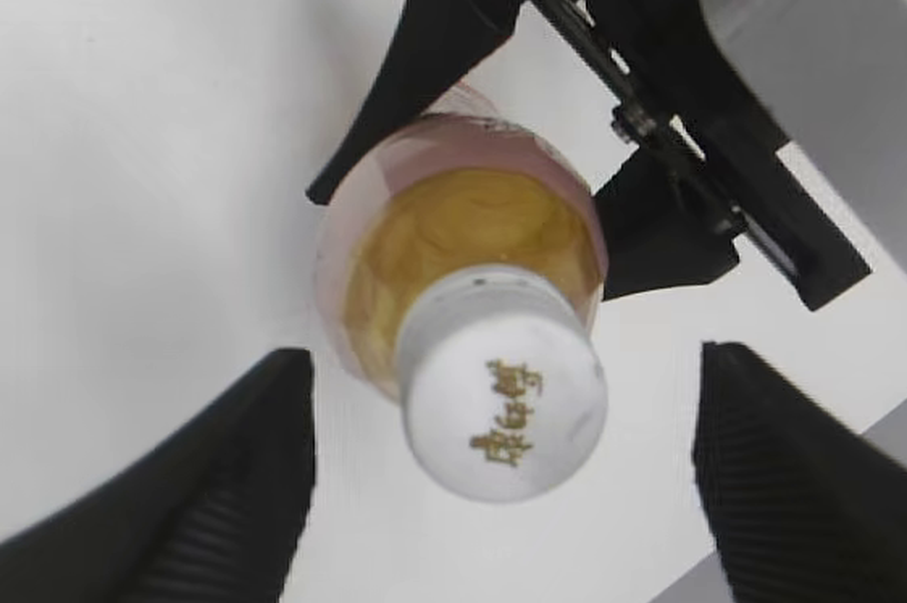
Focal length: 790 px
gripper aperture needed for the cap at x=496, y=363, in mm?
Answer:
Looks like 30 millimetres.
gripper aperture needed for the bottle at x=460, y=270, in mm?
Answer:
Looks like 58 millimetres.
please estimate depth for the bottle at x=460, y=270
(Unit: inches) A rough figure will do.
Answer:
About 5 inches from the camera.
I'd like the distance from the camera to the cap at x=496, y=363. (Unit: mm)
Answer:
About 115 millimetres.
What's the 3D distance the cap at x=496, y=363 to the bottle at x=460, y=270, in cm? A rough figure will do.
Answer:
Approximately 3 centimetres.
